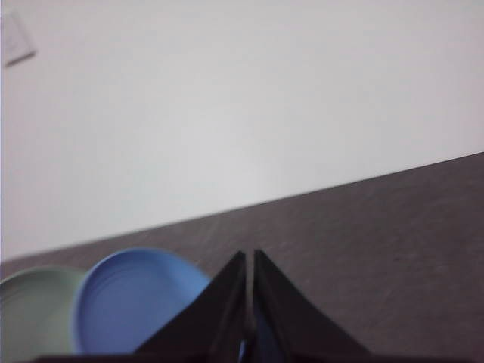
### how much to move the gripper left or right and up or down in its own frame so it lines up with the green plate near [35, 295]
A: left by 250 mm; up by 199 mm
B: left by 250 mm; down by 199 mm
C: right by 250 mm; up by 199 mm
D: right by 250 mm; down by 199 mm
B

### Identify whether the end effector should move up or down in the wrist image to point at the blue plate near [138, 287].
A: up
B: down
B

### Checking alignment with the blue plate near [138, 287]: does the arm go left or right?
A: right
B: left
B

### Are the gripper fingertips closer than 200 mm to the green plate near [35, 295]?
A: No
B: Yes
A

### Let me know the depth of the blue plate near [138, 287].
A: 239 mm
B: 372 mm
B

